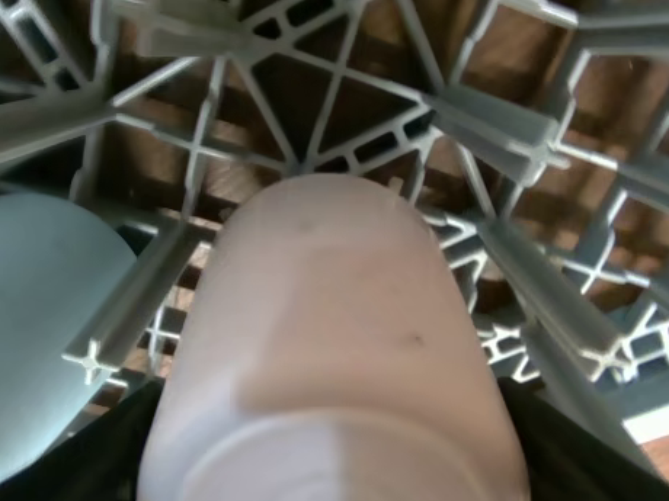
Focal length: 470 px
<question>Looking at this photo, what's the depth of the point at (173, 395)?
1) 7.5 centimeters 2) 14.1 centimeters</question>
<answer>1)</answer>
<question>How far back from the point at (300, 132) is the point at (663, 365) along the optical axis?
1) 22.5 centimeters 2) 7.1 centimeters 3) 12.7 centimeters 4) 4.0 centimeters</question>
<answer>4)</answer>
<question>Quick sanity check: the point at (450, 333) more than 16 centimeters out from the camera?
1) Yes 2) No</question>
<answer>2)</answer>
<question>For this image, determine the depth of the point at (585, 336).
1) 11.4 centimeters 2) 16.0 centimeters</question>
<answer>1)</answer>
